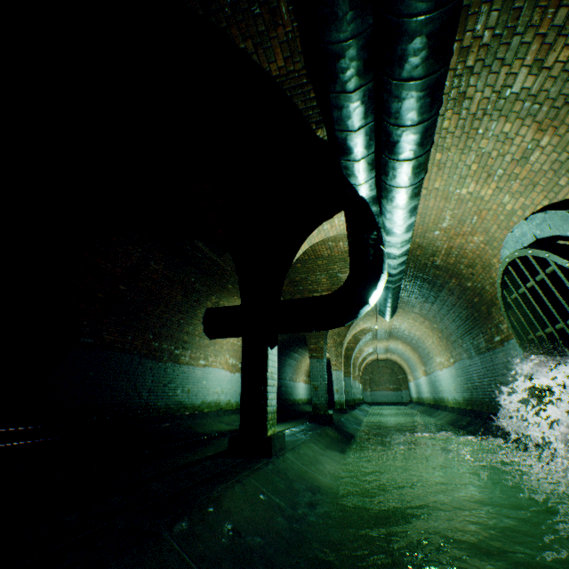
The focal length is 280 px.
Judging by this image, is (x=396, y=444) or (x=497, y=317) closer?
(x=497, y=317)

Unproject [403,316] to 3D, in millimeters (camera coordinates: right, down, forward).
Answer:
(5700, 1516, 13664)

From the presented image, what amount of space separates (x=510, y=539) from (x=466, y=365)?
8.56 metres

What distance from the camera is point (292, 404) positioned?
2189 centimetres

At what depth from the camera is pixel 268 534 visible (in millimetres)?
2102

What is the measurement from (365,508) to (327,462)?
156 centimetres

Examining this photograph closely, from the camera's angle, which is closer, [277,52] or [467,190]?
[277,52]

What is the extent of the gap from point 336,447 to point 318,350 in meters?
3.58

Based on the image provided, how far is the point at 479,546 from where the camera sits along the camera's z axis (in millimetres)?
2430

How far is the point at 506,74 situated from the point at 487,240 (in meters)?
3.32

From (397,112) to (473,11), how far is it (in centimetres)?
123

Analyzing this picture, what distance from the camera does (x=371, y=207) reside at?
478 centimetres

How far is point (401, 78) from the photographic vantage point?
2623mm

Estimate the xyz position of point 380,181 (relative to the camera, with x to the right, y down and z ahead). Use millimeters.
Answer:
(1425, -1517, 4203)

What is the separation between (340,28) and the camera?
252 centimetres

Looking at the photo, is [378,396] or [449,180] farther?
[378,396]

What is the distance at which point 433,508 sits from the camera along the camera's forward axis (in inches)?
127

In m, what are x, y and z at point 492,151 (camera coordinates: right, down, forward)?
(3.06, -1.95, 4.18)

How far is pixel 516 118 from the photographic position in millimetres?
3623

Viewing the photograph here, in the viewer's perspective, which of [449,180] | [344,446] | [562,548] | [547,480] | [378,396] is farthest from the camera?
[378,396]

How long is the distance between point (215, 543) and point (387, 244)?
5.08 m

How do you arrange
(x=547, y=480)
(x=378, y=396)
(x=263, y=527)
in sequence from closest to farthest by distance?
(x=263, y=527), (x=547, y=480), (x=378, y=396)

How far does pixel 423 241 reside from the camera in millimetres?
7090
